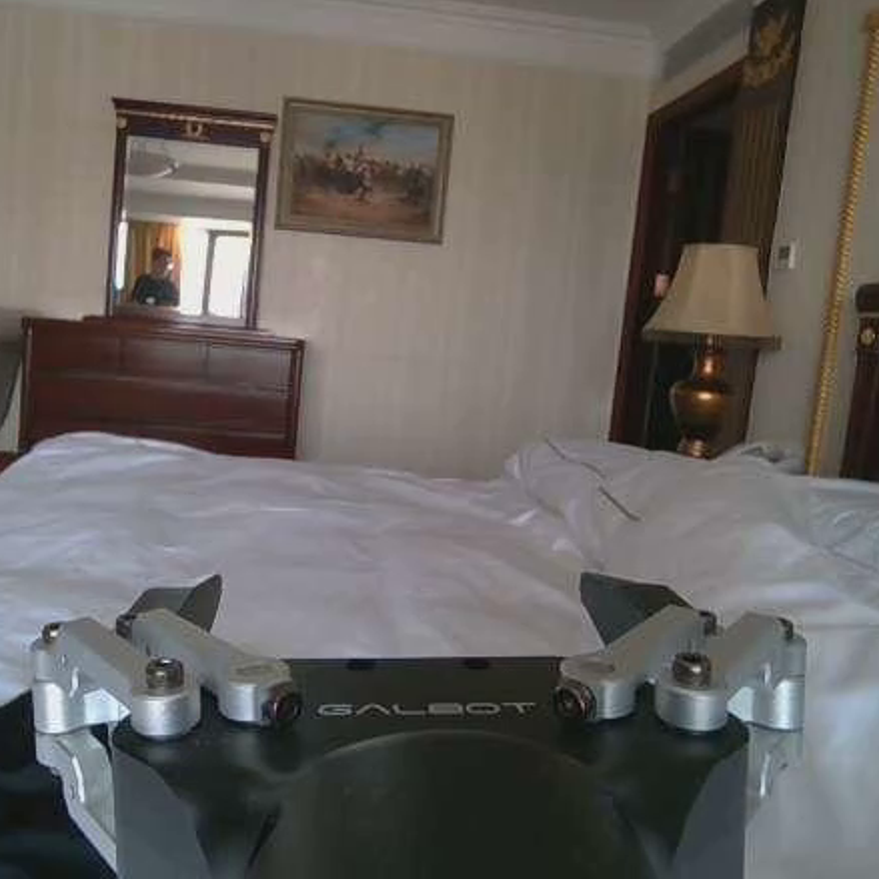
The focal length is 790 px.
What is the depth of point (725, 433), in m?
2.722
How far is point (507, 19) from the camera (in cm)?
366.0
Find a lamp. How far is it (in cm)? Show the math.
Location: (713, 303)
Edge pixels: (672, 412), (754, 249)
Size in pixels = sqrt((754 - 672)**2 + (412 - 249)**2) = 182 px
True size ~ 57.2 cm
Distance = focal length * true size / size in pixels = 790 * 57.2 / 182 = 248.3 cm
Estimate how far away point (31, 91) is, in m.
3.514
